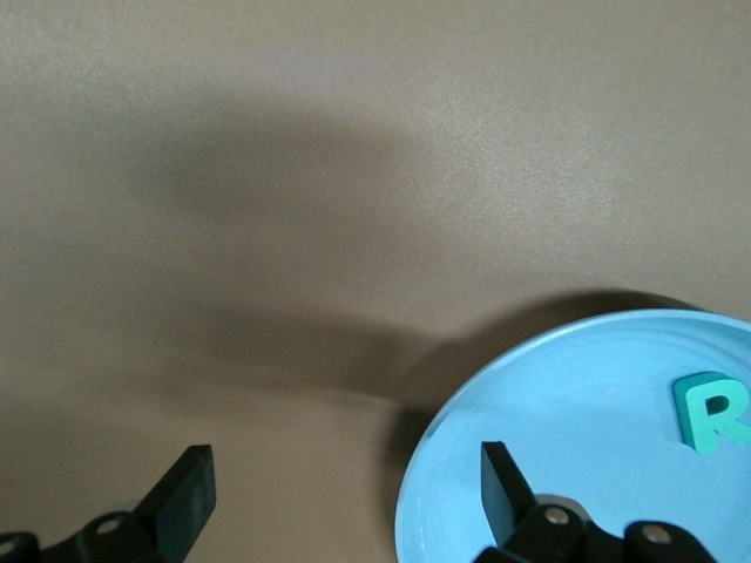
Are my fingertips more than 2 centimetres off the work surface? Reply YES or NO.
YES
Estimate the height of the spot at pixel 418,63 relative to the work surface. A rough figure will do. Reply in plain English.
It's 0 centimetres up.
